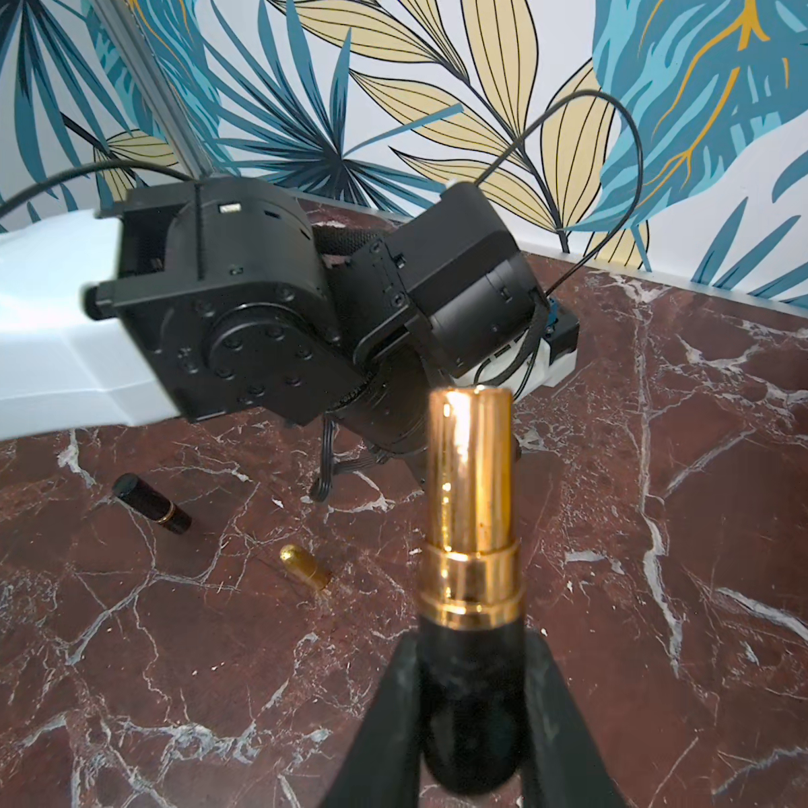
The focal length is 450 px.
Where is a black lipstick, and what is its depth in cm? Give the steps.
Location: (150, 506)
Edge pixels: (116, 479), (186, 531)
Apparent size = √((186 − 116)² + (531 − 479)²) = 87 px
True size ≈ 7.9 cm
Depth = focal length × true size ÷ apparent size = 450 × 7.9 ÷ 87 = 40.9 cm
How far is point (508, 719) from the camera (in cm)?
8.0
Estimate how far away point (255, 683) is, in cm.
35.5
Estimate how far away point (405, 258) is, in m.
0.204
